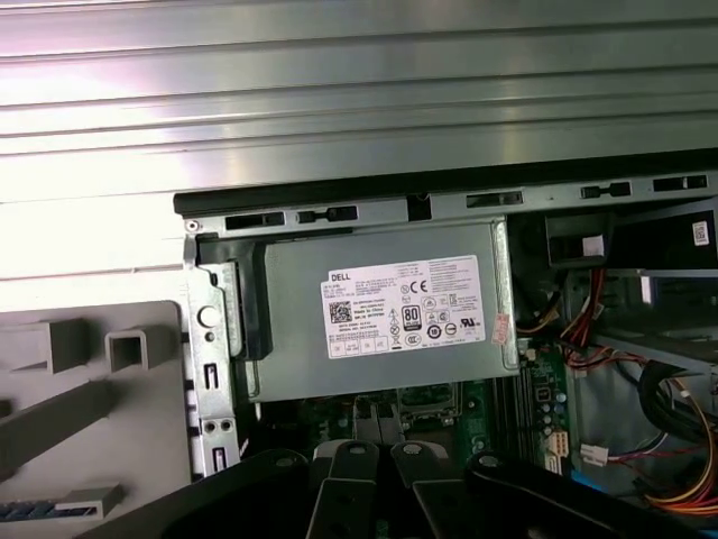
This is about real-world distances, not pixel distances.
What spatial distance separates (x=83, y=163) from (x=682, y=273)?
43.9 centimetres

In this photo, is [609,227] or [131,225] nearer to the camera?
[609,227]

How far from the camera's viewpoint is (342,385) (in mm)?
216

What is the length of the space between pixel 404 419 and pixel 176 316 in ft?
0.667

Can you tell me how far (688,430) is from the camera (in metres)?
0.330

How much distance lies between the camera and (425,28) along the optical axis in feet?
1.217

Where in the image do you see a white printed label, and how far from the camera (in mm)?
(406, 307), 217 mm

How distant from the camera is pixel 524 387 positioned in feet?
1.174

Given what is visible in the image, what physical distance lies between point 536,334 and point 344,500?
304mm

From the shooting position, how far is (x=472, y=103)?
373mm

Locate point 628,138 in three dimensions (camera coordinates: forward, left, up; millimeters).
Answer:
(377, -233, 119)

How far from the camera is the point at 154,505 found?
0.085m

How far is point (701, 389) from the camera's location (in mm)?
391

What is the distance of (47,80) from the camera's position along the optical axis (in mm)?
365

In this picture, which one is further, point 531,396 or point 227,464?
point 531,396

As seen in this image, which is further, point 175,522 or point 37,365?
point 37,365

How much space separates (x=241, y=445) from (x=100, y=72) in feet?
1.101

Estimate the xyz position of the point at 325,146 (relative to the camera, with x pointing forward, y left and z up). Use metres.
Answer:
(0.370, 0.026, 0.110)

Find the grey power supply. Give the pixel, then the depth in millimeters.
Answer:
(302, 365), 215 millimeters
